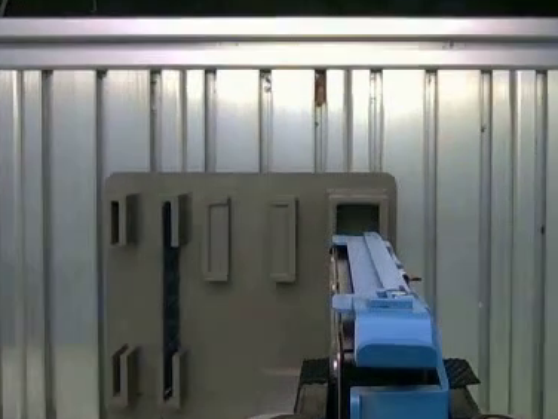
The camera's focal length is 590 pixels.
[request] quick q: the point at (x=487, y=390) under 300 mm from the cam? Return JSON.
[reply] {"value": false}
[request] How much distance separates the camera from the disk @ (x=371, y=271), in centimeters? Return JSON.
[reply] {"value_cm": 18.2}
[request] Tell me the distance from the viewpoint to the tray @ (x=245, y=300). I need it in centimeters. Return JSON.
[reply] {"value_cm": 43.0}
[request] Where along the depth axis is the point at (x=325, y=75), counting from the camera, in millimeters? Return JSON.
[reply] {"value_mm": 419}
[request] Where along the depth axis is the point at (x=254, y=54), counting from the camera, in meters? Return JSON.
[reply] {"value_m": 0.421}
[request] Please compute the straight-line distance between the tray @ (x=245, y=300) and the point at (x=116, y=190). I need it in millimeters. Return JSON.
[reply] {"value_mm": 121}
